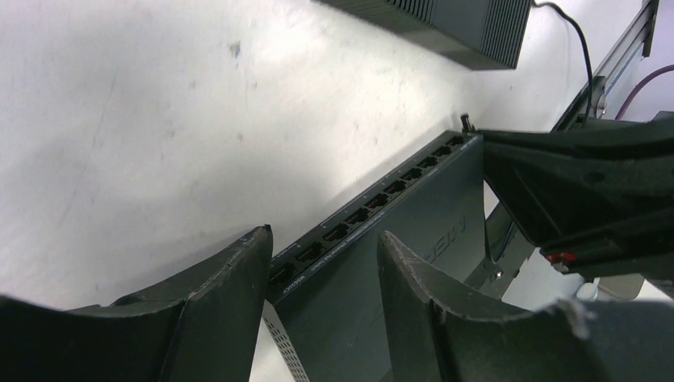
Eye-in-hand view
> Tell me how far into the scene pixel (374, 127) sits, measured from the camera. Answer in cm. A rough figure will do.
18
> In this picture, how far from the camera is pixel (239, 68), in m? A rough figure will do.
0.13
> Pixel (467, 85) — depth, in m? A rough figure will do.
0.23
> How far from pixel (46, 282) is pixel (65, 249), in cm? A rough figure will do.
1
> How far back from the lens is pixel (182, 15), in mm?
110
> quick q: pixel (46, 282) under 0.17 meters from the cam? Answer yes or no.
yes
